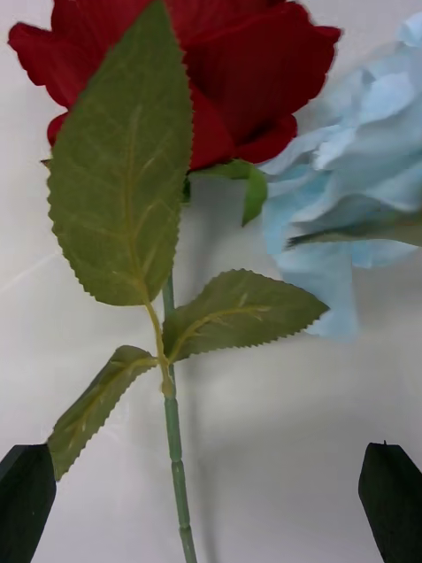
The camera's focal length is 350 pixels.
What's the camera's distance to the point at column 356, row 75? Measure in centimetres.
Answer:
14.1 centimeters.
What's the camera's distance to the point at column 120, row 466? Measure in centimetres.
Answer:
17.4 centimeters.
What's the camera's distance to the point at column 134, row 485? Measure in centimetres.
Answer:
17.6 centimeters.
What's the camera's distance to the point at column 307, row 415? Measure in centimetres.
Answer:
16.7 centimeters.
